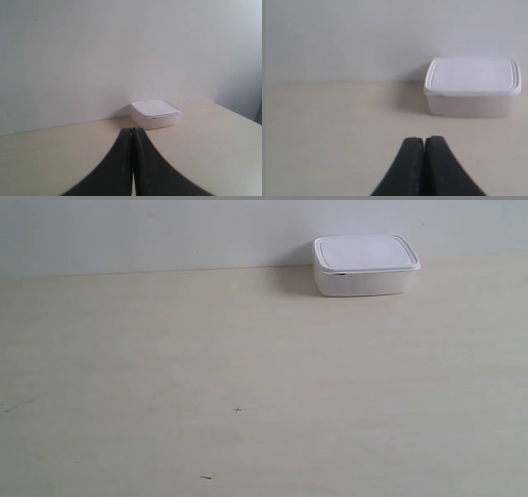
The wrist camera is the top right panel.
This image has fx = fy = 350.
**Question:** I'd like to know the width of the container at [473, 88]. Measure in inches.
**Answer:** 7.3 in

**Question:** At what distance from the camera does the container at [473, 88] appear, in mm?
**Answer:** 677 mm

